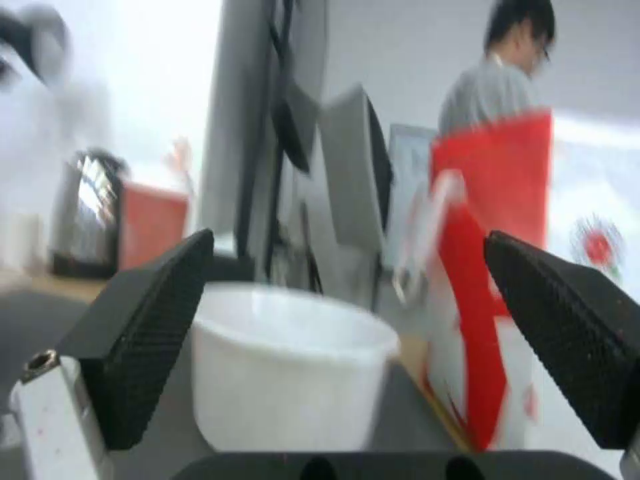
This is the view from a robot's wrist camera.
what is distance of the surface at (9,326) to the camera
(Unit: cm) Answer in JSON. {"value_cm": 44.9}
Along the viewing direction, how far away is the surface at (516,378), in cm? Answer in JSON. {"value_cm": 31.0}
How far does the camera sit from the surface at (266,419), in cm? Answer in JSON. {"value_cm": 25.1}
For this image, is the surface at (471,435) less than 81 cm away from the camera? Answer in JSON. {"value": true}
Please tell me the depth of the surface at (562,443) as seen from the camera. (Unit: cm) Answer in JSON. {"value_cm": 27.7}
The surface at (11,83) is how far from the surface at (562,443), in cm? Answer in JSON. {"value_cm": 131.4}
